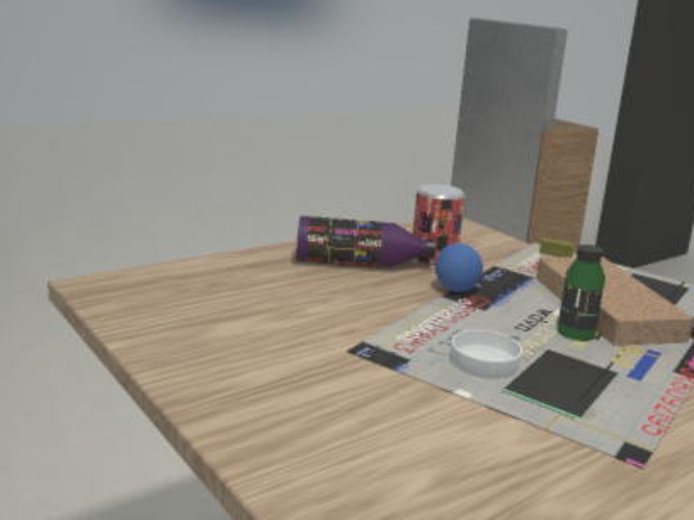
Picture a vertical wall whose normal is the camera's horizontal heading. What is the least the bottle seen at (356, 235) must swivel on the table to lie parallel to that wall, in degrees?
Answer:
2
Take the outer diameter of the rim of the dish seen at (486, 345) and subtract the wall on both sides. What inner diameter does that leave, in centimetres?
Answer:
7.5
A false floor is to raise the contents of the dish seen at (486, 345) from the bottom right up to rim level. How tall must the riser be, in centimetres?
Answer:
1.8
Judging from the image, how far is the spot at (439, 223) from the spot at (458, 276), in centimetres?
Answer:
13.3
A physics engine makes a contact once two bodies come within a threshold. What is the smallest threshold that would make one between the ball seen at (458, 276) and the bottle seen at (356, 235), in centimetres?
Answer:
3.4
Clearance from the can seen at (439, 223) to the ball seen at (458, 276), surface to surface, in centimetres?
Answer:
6.3
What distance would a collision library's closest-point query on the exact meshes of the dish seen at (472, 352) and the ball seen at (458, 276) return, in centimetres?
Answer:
14.1
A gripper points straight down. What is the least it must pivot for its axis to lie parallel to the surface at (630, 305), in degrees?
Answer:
90
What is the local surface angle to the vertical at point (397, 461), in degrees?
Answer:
90
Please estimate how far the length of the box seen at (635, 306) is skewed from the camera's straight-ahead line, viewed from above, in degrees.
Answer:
14
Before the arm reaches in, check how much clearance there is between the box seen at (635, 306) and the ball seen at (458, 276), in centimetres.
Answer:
10.5
